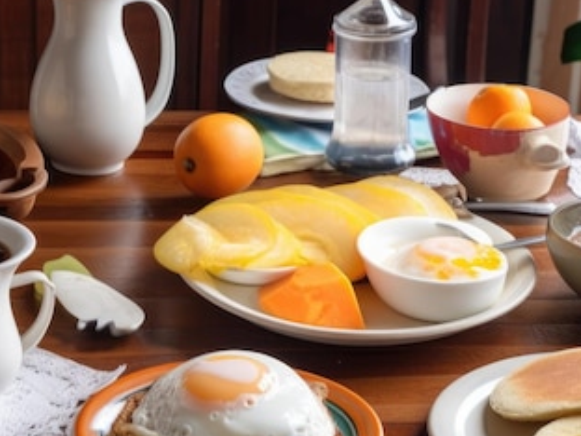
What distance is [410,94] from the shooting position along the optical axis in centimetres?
195

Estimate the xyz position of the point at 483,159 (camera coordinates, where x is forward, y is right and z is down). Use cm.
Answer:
(169, 21, -6)

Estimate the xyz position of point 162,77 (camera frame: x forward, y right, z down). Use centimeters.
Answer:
(180, -15, -17)

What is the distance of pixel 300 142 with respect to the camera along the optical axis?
71.9 inches

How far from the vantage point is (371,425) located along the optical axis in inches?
44.4

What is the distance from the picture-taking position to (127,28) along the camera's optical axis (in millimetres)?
2694

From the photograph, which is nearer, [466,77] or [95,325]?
[95,325]

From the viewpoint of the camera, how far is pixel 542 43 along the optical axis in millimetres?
3429

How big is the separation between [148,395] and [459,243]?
399mm

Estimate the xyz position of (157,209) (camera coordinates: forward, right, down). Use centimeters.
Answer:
(164, -14, -1)

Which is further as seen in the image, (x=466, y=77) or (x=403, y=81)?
(x=466, y=77)

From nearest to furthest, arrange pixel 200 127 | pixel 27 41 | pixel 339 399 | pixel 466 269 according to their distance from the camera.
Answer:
pixel 339 399
pixel 466 269
pixel 200 127
pixel 27 41

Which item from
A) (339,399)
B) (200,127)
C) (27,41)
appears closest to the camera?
(339,399)

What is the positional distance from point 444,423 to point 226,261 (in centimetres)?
32

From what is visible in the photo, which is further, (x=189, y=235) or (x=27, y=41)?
(x=27, y=41)

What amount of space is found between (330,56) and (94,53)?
16.8 inches

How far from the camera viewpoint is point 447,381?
129cm

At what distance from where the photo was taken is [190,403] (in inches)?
42.8

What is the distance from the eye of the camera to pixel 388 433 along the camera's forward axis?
1.19 metres

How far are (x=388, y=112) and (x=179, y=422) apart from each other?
2.54 ft

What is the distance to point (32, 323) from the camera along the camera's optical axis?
128cm

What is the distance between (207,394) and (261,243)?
1.19 ft

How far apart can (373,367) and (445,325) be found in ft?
0.26
